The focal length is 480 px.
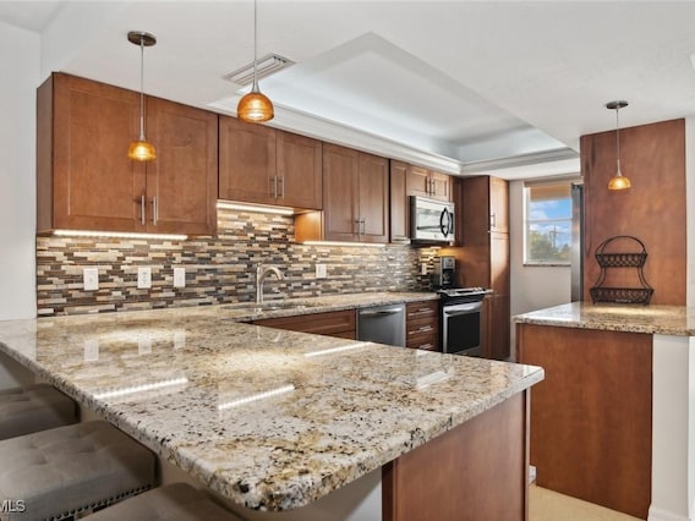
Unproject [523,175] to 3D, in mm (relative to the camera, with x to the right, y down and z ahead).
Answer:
(1871, -908, 5174)

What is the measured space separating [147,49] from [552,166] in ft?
12.8

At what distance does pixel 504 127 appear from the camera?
4.56 m

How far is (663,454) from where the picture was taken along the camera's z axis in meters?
2.17

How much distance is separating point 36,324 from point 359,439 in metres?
2.04

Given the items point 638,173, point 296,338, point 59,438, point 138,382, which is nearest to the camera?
point 138,382

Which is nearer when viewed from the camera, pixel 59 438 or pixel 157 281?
pixel 59 438

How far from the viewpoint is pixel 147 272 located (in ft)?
9.40

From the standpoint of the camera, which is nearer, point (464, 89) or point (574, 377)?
point (574, 377)

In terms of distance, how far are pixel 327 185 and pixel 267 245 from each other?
2.15ft

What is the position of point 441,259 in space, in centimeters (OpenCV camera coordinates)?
(99, -1, 511)

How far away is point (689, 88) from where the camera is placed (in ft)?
8.70

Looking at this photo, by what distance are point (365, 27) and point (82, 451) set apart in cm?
178

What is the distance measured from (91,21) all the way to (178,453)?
2.04m

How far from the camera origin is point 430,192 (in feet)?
15.8

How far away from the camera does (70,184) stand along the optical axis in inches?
91.9

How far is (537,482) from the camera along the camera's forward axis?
2538 mm

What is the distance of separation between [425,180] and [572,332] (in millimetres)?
2613

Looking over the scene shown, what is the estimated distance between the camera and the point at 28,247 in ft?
7.90

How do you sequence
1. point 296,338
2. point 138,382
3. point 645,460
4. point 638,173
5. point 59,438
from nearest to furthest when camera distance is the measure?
point 138,382, point 59,438, point 296,338, point 645,460, point 638,173

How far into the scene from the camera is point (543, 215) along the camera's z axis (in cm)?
532

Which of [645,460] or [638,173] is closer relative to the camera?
[645,460]

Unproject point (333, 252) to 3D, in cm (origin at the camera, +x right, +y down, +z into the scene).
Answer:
(-13, -7, 420)
